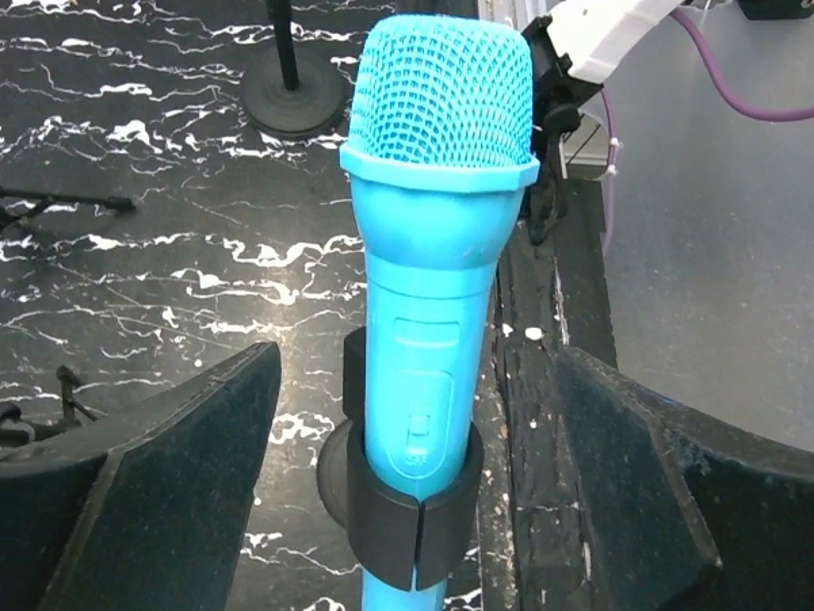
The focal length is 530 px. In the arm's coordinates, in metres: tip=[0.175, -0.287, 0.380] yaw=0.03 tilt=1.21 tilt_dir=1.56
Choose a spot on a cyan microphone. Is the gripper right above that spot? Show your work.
Cyan microphone: at (438, 160)
Spot straight below the gripper: (416, 357)
Offset right in the picture ≈ -0.001 m
Offset up in the picture ≈ 0.035 m
Picture right, in the arm's axes = (cos(yaw), sin(yaw)) = (cos(0.03), sin(0.03)) = (1.000, 0.030)
Picture up, in the arm's axes = (-sin(yaw), cos(yaw)) = (-0.030, 1.000)
Move = offset right × picture right + offset up × picture up = -0.001 × (1.000, 0.030) + 0.035 × (-0.030, 1.000) = (-0.002, 0.035) m
Goal = tip + move = (0.175, -0.287) + (-0.002, 0.035) = (0.173, -0.252) m
Distance to move = √((-0.002)² + 0.035²) = 0.035 m
Lined up (within 0.02 m)? 0.035 ≥ 0.02, so no
